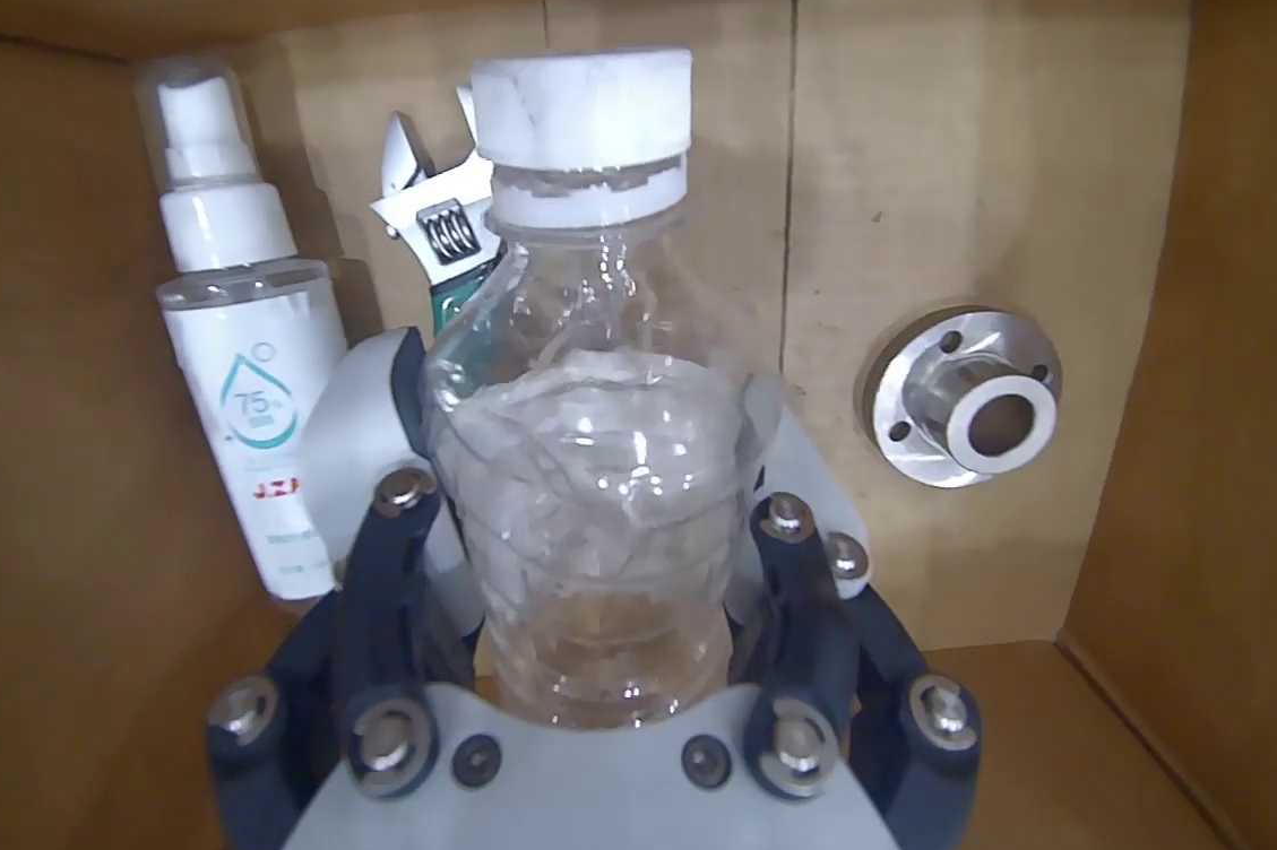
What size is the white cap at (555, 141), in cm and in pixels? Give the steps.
True span ≈ 3.2 cm
Edge pixels: (478, 145), (692, 134)
Span in pixels = √((692 − 478)² + (145 − 134)²) = 214 px
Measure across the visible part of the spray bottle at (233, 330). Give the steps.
True span ≈ 3.8 cm
Edge pixels: (174, 350), (333, 299)
Span in pixels = √((333 − 174)² + (350 − 299)²) = 167 px
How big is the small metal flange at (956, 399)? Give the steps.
True span ≈ 5.7 cm
Edge pixels: (874, 441), (1054, 351)
Span in pixels = √((1054 − 874)² + (441 − 351)²) = 201 px
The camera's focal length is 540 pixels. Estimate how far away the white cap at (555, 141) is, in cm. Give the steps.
Depth = focal length × true span ÷ span in pixels = 540 × 3.2 ÷ 214 = 8.1 cm
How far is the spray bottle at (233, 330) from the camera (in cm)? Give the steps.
Depth = focal length × true span ÷ span in pixels = 540 × 3.8 ÷ 167 = 12.3 cm
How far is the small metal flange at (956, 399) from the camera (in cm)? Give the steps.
Depth = focal length × true span ÷ span in pixels = 540 × 5.7 ÷ 201 = 15.3 cm
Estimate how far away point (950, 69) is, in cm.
13.8
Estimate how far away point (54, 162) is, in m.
0.114
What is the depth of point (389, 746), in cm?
5.8
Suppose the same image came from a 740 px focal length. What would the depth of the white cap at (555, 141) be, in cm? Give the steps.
Depth = focal length × true span ÷ span in pixels = 740 × 3.2 ÷ 214 = 11.1 cm
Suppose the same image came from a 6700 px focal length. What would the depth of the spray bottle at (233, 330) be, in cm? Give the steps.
Depth = focal length × true span ÷ span in pixels = 6700 × 3.8 ÷ 167 = 152.5 cm
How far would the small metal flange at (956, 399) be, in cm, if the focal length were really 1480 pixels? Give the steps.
Depth = focal length × true span ÷ span in pixels = 1480 × 5.7 ÷ 201 = 42.0 cm
